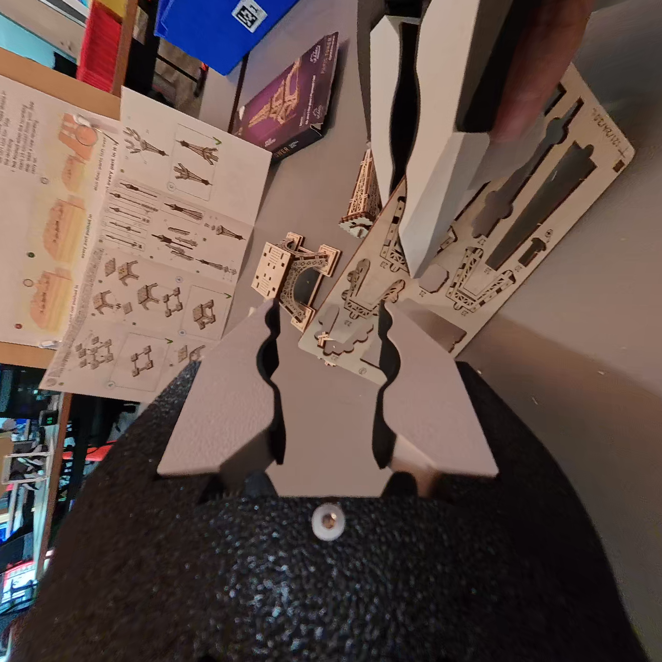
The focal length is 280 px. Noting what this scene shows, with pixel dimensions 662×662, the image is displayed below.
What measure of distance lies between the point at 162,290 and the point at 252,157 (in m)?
0.196

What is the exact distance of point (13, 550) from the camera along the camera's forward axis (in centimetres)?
294.4

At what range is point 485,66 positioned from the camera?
0.250 feet

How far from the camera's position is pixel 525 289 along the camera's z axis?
15.3 centimetres

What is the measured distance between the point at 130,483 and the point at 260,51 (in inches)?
21.82

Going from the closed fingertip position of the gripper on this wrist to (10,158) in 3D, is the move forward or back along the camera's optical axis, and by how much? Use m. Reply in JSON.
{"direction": "forward", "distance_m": 0.156}

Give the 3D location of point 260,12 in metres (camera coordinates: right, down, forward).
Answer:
(-0.092, -0.415, 0.362)

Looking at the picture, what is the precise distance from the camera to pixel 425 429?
71 mm

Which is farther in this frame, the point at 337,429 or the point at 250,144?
the point at 250,144

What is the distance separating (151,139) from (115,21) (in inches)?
62.28

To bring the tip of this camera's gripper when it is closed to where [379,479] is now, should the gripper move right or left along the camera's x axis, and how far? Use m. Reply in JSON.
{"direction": "right", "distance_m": 0.035}

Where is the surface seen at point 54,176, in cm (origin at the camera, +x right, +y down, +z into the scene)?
(-32.0, -17.9, 32.1)

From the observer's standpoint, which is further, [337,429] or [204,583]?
[337,429]

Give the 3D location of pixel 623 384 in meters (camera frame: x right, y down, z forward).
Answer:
(0.131, 0.024, 0.124)

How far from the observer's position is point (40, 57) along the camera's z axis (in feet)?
15.692

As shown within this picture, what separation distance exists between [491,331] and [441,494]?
0.127m

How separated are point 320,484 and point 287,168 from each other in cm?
33.3

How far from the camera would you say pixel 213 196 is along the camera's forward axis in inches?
13.41

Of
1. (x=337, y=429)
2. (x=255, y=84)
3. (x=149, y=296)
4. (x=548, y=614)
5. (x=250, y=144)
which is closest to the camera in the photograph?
(x=548, y=614)

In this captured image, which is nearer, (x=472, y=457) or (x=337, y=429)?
(x=472, y=457)

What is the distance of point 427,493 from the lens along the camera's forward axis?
0.066m

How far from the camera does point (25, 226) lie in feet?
1.052

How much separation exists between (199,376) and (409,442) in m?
0.064

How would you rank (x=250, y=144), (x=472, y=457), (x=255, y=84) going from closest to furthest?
(x=472, y=457)
(x=250, y=144)
(x=255, y=84)

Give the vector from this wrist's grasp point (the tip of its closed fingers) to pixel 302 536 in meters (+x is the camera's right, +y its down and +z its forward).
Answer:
(-0.005, 0.050, -0.105)

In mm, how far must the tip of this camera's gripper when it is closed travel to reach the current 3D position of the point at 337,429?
125

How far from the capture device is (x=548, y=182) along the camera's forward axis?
0.421 ft
